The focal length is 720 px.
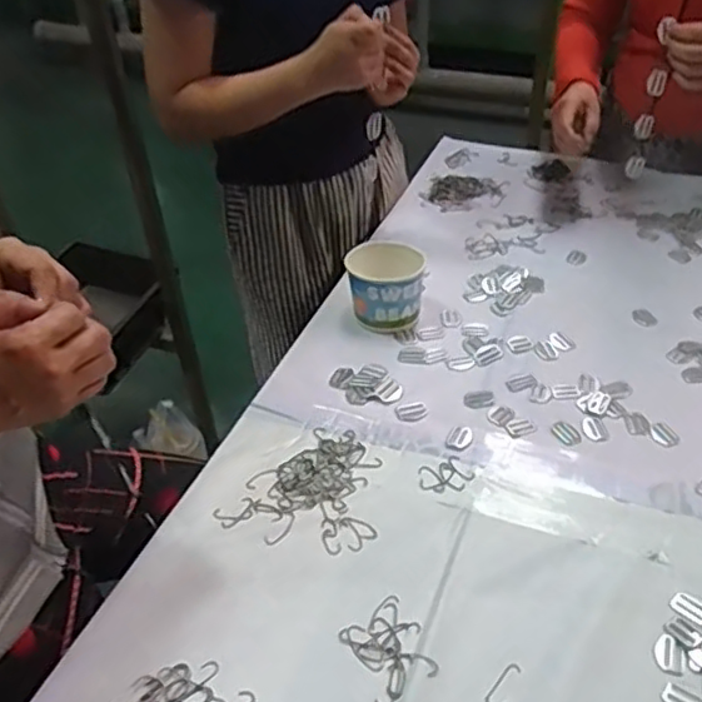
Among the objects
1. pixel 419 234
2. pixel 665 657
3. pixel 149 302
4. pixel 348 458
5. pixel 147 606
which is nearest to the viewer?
pixel 665 657

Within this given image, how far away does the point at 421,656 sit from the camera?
0.54m

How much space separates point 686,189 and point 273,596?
3.220ft

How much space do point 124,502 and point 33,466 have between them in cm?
12.6

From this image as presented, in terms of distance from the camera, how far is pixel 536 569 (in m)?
0.60

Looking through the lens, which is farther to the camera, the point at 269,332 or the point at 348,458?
the point at 269,332

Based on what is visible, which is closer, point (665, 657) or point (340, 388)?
point (665, 657)

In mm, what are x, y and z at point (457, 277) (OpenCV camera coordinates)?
(148, -98, 991)

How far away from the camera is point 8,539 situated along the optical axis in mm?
687

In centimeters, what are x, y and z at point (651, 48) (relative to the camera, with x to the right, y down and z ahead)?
(49.4, -49.2, 119.0)

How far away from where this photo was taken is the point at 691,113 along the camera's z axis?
114.2cm

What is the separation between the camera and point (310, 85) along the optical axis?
962 mm

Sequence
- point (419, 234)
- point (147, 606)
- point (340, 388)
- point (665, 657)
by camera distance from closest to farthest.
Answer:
point (665, 657)
point (147, 606)
point (340, 388)
point (419, 234)

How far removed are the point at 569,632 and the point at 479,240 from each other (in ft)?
2.16

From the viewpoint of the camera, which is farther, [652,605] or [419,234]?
[419,234]

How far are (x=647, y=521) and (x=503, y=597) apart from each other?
16.8cm

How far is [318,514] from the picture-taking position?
2.185 feet

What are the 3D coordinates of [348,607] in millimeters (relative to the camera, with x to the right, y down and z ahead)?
(-2, 214, 583)

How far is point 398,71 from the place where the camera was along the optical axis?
3.164 ft

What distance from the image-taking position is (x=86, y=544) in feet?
2.66

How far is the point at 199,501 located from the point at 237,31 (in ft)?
2.09

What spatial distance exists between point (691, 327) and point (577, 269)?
0.18 metres

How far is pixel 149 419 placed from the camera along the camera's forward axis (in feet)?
5.67
